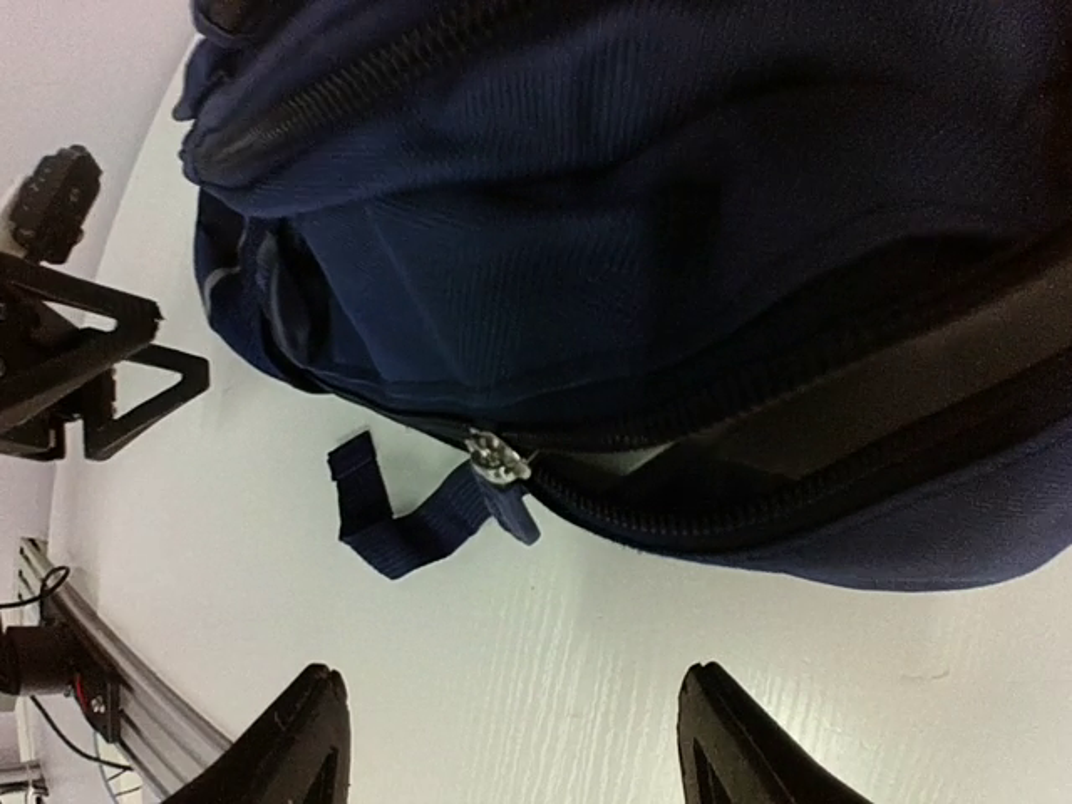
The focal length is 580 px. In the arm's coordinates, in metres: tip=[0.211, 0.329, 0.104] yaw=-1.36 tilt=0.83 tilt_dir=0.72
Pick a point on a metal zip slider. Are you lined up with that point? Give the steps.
Metal zip slider: pixel (496, 461)
Going straight down, the gripper lands at: (677, 615)
Error right in the image ≈ -0.031 m
Error up in the image ≈ 0.048 m
Image right, in the arm's axes = (cos(yaw), sin(yaw)) = (cos(-1.36), sin(-1.36)) = (0.209, -0.978)
Image up, in the arm's axes = (-sin(yaw), cos(yaw)) = (0.978, 0.209)
Move = error right × image right + error up × image up = -0.031 × (0.209, -0.978) + 0.048 × (0.978, 0.209) = (0.040, 0.040) m
Goal = tip + move = (0.211, 0.329) + (0.040, 0.040) = (0.251, 0.369) m
Distance to move = √(0.040² + 0.040²) = 0.057 m
Lined up (within 0.02 m)? 0.057 ≥ 0.02, so no
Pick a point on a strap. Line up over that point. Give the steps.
Strap: pixel (396, 545)
Going straight down, the gripper lands at: (677, 615)
Error right in the image ≈ -0.111 m
Error up in the image ≈ 0.026 m
Image right, in the arm's axes = (cos(yaw), sin(yaw)) = (cos(-1.36), sin(-1.36)) = (0.209, -0.978)
Image up, in the arm's axes = (-sin(yaw), cos(yaw)) = (0.978, 0.209)
Move = error right × image right + error up × image up = -0.111 × (0.209, -0.978) + 0.026 × (0.978, 0.209) = (0.002, 0.114) m
Goal = tip + move = (0.211, 0.329) + (0.002, 0.114) = (0.213, 0.443) m
Distance to move = √(0.002² + 0.114²) = 0.114 m
Lined up before moving (within 0.02 m)? 0.114 ≥ 0.02, so no
